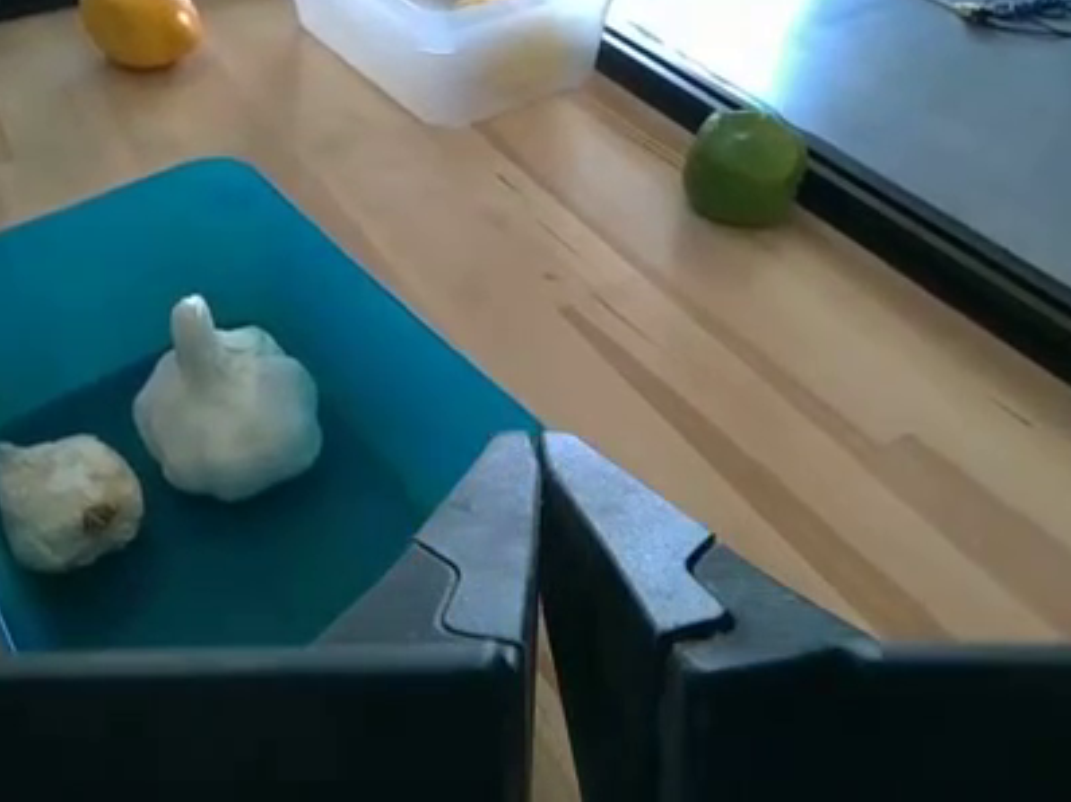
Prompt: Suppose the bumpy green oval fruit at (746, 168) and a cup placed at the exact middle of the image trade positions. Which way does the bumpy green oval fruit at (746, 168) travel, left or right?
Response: left

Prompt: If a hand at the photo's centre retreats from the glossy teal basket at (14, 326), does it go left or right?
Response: right

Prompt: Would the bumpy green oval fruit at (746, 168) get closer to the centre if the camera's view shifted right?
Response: yes

